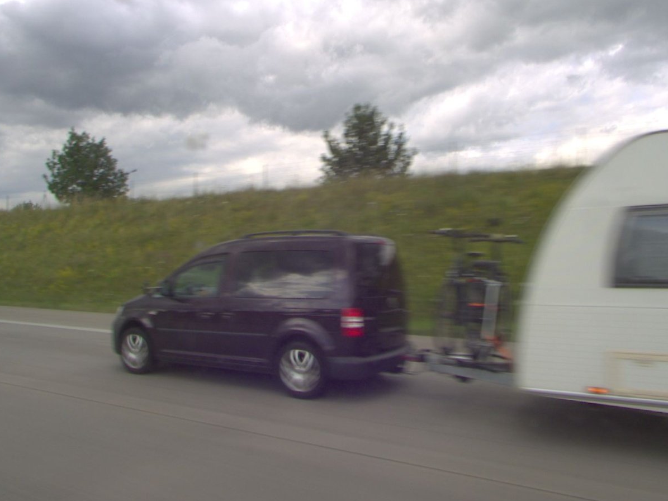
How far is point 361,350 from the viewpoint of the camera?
5643 mm

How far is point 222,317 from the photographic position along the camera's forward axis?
658 cm

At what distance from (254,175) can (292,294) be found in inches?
964

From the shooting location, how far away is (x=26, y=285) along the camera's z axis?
25530 mm

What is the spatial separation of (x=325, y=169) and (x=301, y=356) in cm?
2768

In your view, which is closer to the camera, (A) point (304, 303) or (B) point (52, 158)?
(A) point (304, 303)

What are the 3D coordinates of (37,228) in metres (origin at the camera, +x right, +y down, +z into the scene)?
(-18.63, -1.28, 34.19)

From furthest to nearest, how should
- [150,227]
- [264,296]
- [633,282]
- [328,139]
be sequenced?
[328,139]
[150,227]
[264,296]
[633,282]

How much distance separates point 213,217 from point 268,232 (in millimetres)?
5600

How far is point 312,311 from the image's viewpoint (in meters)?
5.93

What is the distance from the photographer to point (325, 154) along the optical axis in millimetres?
33674

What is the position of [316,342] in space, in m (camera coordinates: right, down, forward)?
(-0.19, 0.95, 5.88)

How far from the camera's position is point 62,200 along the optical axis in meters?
38.5

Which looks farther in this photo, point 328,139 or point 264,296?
point 328,139

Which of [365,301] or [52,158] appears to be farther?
[52,158]

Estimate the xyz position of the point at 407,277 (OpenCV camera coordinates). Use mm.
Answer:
(738, 262, 5525)

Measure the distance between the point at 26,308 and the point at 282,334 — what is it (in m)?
14.5

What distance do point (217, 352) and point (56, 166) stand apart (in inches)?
1733

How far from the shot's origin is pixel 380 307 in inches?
216

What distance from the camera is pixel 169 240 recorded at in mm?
26184

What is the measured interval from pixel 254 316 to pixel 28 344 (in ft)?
19.7

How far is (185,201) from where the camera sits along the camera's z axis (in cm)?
3193

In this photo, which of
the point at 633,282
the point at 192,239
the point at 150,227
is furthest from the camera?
the point at 150,227
